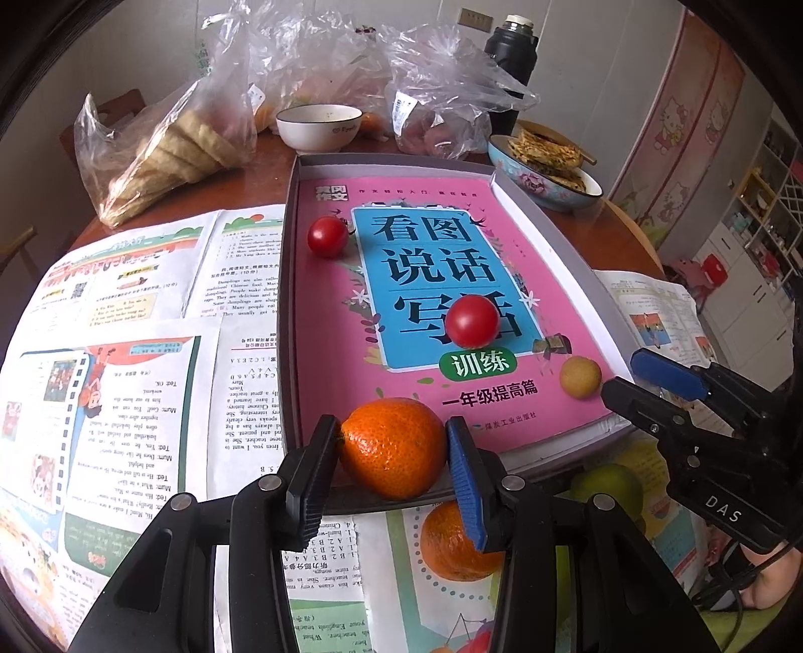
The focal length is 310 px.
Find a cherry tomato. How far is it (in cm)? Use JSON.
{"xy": [472, 318], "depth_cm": 16.6}
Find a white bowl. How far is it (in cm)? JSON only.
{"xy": [310, 128], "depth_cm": 28.7}
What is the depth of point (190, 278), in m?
0.20
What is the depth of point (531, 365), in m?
0.18
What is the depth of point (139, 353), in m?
0.15
